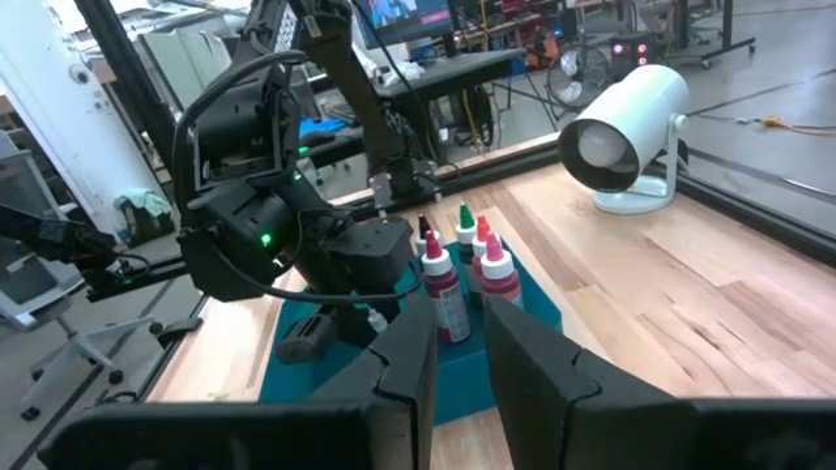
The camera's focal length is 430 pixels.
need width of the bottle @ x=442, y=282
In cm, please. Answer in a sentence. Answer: A grasp on the bottle @ x=442, y=282 requires a jaw opening of about 3.1 cm.
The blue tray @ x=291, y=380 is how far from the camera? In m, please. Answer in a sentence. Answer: From the lens, the blue tray @ x=291, y=380 is about 0.409 m away.
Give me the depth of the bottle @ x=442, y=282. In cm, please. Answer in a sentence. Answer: The bottle @ x=442, y=282 appears at a camera distance of 40.1 cm.
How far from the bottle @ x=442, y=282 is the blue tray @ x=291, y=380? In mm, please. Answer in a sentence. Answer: The bottle @ x=442, y=282 lies at a distance from the blue tray @ x=291, y=380 of about 174 mm.
